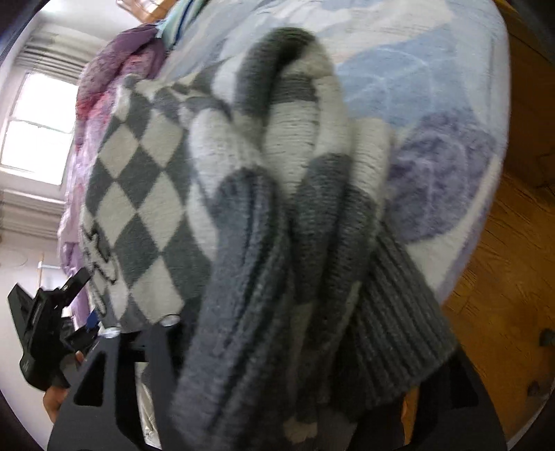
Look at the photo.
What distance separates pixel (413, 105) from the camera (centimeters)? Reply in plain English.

Seen from the camera, pixel (413, 105) lies at a depth of 12.9 centimeters.

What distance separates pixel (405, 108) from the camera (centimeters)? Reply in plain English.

Seen from the camera, pixel (405, 108) lies at a depth of 13.3 centimeters.

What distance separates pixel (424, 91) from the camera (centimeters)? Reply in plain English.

Seen from the camera, pixel (424, 91) lies at a depth of 12.2 centimeters.

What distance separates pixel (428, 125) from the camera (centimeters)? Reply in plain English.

Seen from the camera, pixel (428, 125) lies at a depth of 12.2 centimeters.

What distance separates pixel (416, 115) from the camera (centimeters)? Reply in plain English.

Seen from the camera, pixel (416, 115) lies at a depth of 12.7 centimeters.

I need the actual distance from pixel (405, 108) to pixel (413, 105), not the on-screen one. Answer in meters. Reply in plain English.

distance from pixel (405, 108) to pixel (413, 105) is roughly 0.008 meters

